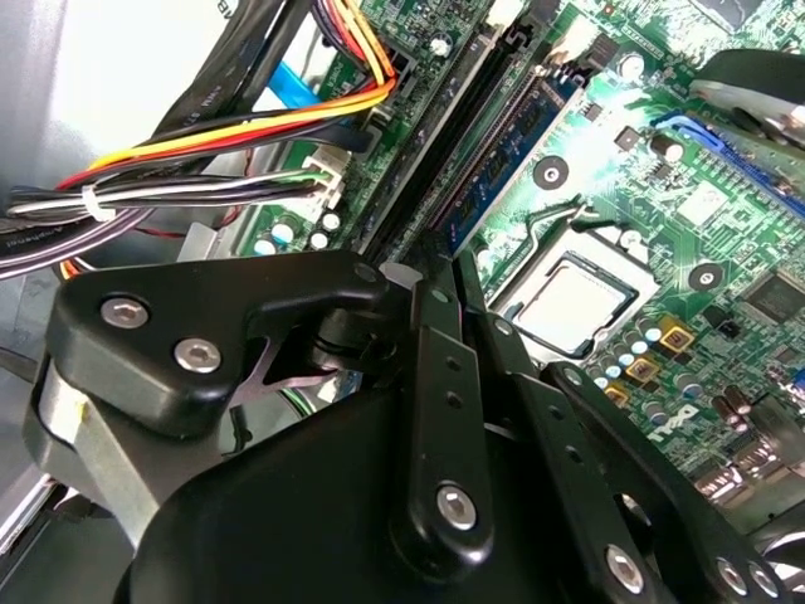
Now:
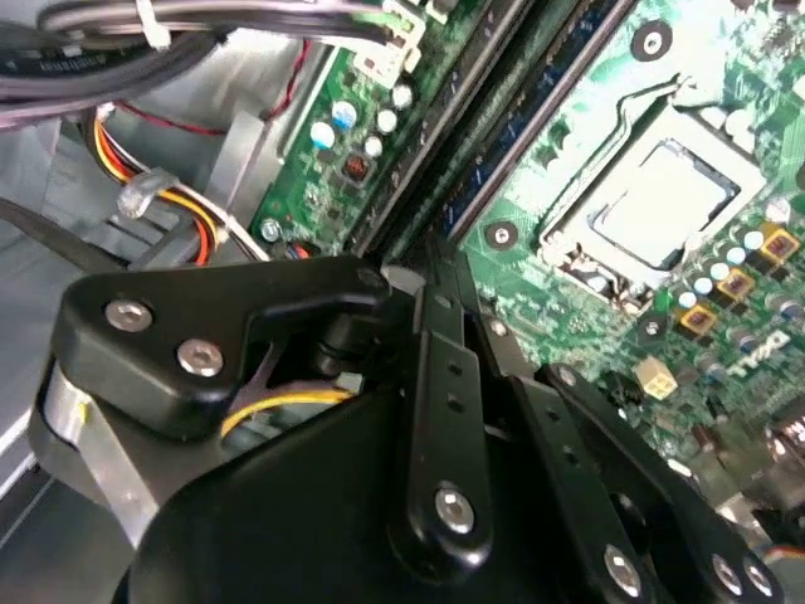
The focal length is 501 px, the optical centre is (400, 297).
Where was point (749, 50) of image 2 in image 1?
[635, 180]
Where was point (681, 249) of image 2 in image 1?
[591, 340]
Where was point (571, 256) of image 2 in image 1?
hidden
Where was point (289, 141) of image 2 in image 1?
[241, 244]
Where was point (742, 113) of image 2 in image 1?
[635, 230]
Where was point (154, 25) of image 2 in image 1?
[98, 210]
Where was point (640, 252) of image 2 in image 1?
[555, 342]
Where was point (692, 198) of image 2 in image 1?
[595, 299]
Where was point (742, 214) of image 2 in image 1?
[646, 308]
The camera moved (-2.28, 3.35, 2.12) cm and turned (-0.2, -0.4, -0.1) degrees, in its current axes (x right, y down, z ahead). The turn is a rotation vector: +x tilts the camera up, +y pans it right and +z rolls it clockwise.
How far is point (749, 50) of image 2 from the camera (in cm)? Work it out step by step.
In image 1: (635, 180)
Lens distortion: small
With the camera's turn undone = (635, 180) rotated by (0.2, 0.4, 0.1) degrees = (640, 178)
Disparity in y = 178 - 50 = 128 px
Pixels from centre = 178 - 297 = -119 px
Depth = (focal length * move down - pixels from centre * move ahead) / disparity = (501 * 3.35 - (-119) * 2.12) / 128 = (1678.35 - (-252.28)) / 128 = 1930.63 / 128 = 15.1 cm
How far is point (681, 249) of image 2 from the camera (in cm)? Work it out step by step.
In image 1: (591, 340)
Lens distortion: small
With the camera's turn undone = (591, 340) rotated by (0.2, 0.4, 0.1) degrees = (595, 339)
Disparity in y = 339 - 249 = 90 px
Pixels from centre = 339 - 297 = 42 px
Depth = (focal length * move down - pixels from centre * move ahead) / disparity = (501 * 3.35 - 42 * 2.12) / 90 = (1678.35 - 89.04) / 90 = 1589.31 / 90 = 17.7 cm
